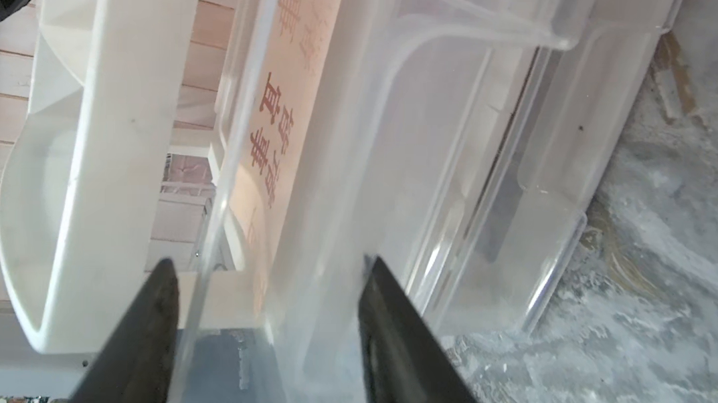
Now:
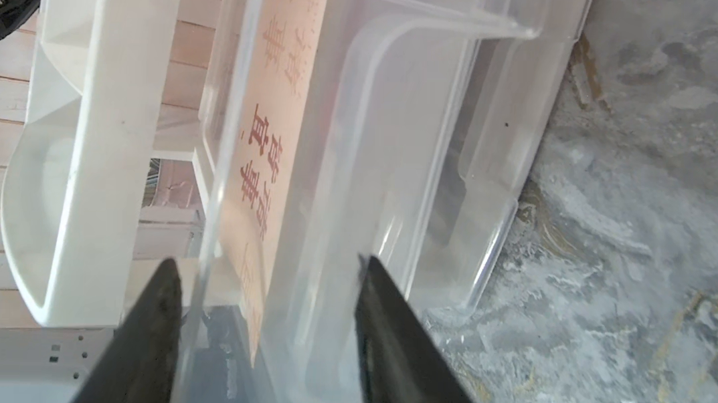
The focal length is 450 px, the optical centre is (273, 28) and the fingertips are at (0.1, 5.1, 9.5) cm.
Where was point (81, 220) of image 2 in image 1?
[82, 232]
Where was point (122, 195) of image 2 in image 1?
[130, 202]
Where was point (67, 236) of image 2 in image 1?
[66, 251]
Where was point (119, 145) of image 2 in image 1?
[127, 146]
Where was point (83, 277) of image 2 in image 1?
[84, 296]
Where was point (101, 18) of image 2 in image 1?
out of view
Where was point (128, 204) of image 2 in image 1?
[137, 212]
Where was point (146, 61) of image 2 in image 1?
[159, 47]
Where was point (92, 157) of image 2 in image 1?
[95, 160]
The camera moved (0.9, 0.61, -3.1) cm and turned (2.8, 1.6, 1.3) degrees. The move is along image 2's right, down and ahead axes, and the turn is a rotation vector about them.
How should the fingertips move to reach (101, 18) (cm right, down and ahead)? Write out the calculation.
Match in image 1: out of view, so can't triangulate
Depth ~ 16.6 cm
Right of the camera = (x - centre x) * depth / focal length = (101 - 273) * 16.6 / 450 = -6.3 cm
Down from the camera = (y - centre y) * depth / focal length = (18 - 28) * 16.6 / 450 = -0.4 cm
Offset = (right, down, depth) - fingertips = (-6.3, -0.4, 16.6) - (0.1, 5.1, 9.5) = (-6.4, -5.5, 7.1) cm
Is that point where the fingertips would close? no
